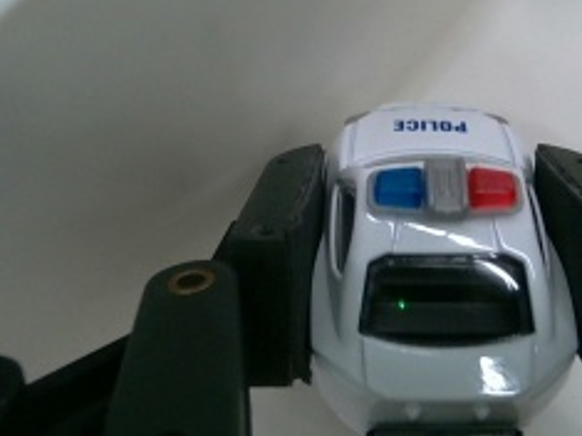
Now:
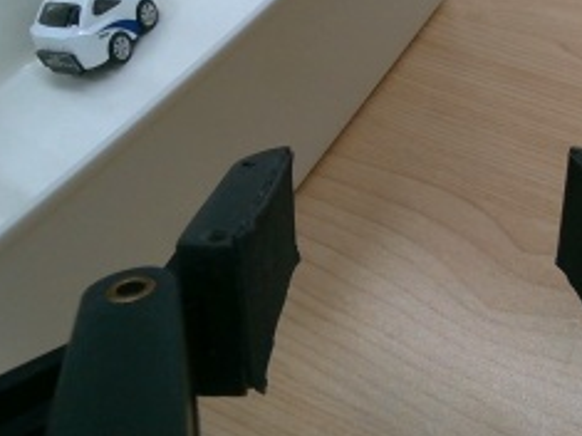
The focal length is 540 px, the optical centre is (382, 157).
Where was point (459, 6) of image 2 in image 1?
out of view
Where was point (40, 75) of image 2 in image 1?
hidden
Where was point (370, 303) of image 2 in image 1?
out of view
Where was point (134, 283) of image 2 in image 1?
on the gripper
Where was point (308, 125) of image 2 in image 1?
out of view
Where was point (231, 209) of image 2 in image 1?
on the gripper
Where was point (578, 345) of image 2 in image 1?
out of view
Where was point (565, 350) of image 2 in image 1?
out of view
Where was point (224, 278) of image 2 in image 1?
on the gripper
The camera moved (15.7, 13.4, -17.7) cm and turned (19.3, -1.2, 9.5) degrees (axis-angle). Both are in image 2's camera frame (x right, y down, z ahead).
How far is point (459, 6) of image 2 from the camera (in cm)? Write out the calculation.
Match in image 1: out of view, so can't triangulate
Depth ≈ 28.0 cm
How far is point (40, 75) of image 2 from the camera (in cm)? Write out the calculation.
Match in image 1: hidden, so can't triangulate
Depth ≈ 27.7 cm
